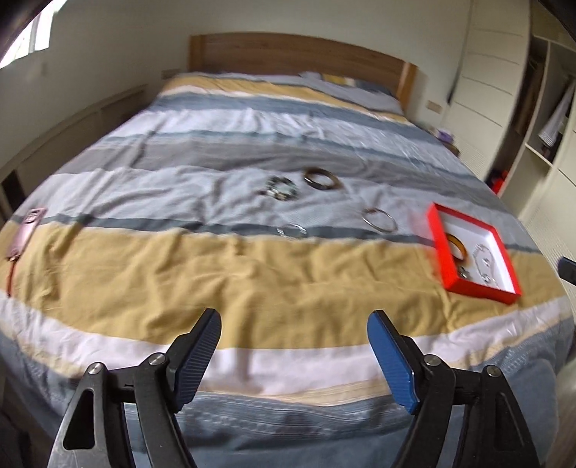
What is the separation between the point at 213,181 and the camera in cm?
43.9

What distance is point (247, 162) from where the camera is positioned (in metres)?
0.516

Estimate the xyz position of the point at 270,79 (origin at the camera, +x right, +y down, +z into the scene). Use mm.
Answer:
(-126, -1039, 1319)

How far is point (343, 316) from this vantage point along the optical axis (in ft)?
0.816

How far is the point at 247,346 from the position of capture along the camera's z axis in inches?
8.75

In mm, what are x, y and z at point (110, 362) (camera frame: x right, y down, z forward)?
(-197, 135, 170)

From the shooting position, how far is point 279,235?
1.153 ft

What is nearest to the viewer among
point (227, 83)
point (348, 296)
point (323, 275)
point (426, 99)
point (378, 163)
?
point (348, 296)

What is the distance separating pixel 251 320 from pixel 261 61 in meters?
1.898

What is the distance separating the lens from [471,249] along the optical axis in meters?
0.399

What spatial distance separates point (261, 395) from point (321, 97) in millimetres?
1519

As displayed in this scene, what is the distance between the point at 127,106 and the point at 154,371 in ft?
7.047

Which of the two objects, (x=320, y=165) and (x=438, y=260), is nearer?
(x=438, y=260)

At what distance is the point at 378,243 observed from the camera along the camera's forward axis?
36.2 cm

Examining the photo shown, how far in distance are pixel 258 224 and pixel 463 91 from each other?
2.333 meters

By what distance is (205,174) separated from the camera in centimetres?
45.7

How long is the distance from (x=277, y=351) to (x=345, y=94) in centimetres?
166.9

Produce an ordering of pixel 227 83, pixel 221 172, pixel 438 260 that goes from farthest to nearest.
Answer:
1. pixel 227 83
2. pixel 221 172
3. pixel 438 260

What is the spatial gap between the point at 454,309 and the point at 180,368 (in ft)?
1.234

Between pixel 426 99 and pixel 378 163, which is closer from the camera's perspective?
pixel 378 163

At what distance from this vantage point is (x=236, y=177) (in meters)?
0.461

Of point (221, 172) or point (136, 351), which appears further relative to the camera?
point (221, 172)

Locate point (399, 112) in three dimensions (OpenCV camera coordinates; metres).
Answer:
(0.810, -0.912, 1.417)
